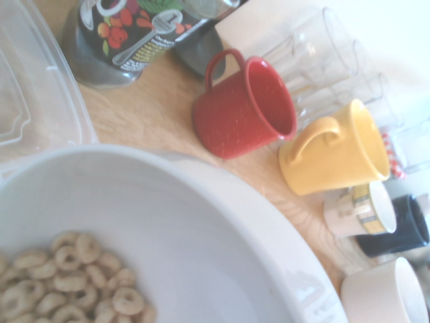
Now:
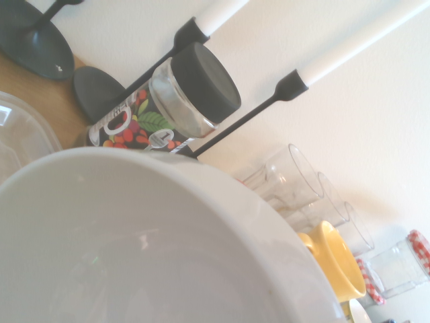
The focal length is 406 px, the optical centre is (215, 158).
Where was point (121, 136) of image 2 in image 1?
[118, 18]
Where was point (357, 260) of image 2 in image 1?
[383, 136]
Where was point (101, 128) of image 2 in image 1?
[94, 6]
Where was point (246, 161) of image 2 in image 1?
[270, 27]
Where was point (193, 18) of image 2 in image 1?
out of view
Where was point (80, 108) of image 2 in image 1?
out of view
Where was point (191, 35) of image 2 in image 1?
out of view
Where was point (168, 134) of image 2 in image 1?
[176, 16]
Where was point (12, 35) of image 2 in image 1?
out of view
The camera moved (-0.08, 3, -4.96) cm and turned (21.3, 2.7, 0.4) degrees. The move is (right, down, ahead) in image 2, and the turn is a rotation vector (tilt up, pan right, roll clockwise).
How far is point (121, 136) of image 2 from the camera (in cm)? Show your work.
Same point in image 1: (118, 18)
Lens distortion: small
Corrected for the turn = (118, 18) rotated by (-21.3, -2.7, -0.4) degrees = (103, 174)
Shift in y = 174 - 136 = 38 px
Pixels from centre = 174 - 158 = 16 px
Depth = (focal length × move down - pixels from centre × move ahead) / shift = (406 × 3 - 16 × (-4.96)) / 38 = (1218 - (-79.36)) / 38 = 1297.36 / 38 = 34.1 cm
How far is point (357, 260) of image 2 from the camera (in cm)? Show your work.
Same point in image 1: (383, 136)
Lens distortion: small
Corrected for the turn = (383, 136) rotated by (-21.3, -2.7, -0.4) degrees = (369, 289)
Shift in y = 289 - 260 = 29 px
Pixels from centre = 289 - 158 = 131 px
Depth = (focal length × move down - pixels from centre × move ahead) / shift = (406 × 3 - 131 × (-4.96)) / 29 = (1218 - (-649.76)) / 29 = 1867.76 / 29 = 64.4 cm
